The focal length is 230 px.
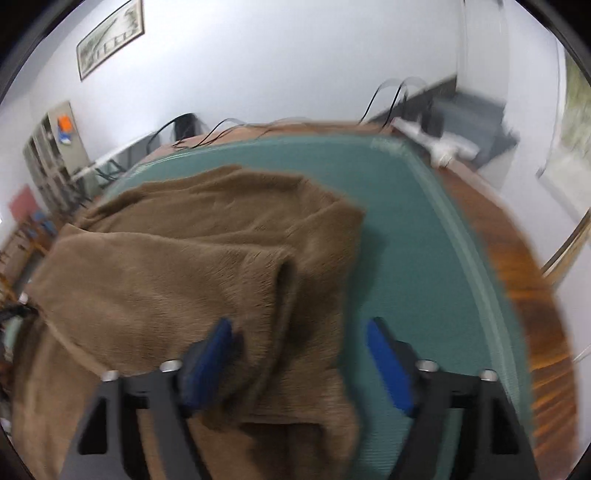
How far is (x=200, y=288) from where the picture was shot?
15.3cm

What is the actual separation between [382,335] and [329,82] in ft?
6.456

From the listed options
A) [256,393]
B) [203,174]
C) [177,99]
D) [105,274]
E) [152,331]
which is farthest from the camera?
[177,99]

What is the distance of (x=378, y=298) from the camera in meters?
0.174

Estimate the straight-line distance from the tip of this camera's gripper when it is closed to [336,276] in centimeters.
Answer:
4.6

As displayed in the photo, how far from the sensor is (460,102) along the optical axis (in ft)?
3.891

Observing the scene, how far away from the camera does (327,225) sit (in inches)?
7.02

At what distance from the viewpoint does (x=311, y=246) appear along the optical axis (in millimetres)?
169

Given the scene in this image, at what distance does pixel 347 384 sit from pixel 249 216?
0.188 metres

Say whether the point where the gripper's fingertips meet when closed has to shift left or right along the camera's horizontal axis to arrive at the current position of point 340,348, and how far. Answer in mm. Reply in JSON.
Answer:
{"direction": "right", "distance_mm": 27}

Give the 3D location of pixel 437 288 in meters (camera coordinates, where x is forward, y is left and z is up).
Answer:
(0.173, -0.121, -0.025)

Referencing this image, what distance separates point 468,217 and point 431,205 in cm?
5.8

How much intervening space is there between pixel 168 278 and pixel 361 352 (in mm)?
158

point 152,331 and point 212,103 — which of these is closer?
point 152,331

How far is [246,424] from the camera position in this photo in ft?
0.346

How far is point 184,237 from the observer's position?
0.225 metres

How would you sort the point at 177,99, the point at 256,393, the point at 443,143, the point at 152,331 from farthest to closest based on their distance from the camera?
the point at 177,99 > the point at 443,143 > the point at 152,331 > the point at 256,393

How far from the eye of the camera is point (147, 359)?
0.118 m

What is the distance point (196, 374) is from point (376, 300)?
0.144 m

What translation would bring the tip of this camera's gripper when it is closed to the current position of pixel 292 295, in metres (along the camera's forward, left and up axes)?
(0.005, 0.005, 0.015)

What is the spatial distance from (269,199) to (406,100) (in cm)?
194.7

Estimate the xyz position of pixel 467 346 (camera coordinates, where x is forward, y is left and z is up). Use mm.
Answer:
(133, -131, -68)

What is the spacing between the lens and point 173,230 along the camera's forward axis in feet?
0.782

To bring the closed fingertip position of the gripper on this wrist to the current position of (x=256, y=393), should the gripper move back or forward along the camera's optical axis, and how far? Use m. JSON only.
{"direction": "back", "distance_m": 0.023}

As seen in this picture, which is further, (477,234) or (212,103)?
(212,103)

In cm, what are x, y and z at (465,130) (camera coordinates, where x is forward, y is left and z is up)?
(100.2, -107.3, 84.1)

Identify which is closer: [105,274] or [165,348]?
[165,348]
